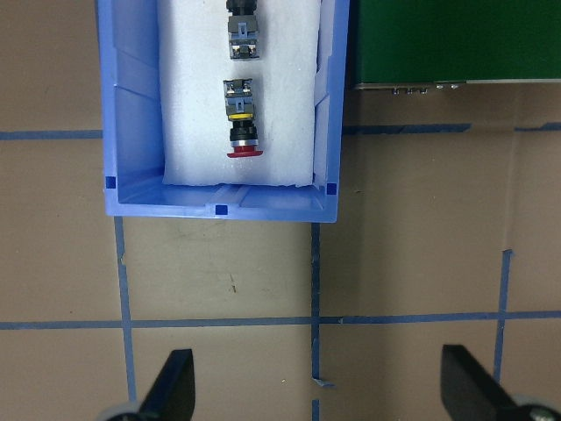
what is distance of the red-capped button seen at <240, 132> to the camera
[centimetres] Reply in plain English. The camera's distance to the red-capped button seen at <240, 132> comes out to 41.9 cm.
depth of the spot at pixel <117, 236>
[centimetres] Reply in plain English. The z-distance from the camera to the spot at pixel <117, 236> is 49.9 cm.
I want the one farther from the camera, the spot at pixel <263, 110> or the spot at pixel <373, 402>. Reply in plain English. Between the spot at pixel <373, 402> and the spot at pixel <263, 110>, the one that lies farther from the camera is the spot at pixel <373, 402>.
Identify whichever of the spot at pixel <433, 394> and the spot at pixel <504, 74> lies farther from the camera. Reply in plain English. Of the spot at pixel <433, 394> and the spot at pixel <504, 74>, the one with the larger depth is the spot at pixel <433, 394>.
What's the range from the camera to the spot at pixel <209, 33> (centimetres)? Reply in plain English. The spot at pixel <209, 33> appears at a camera distance of 42.8 cm.
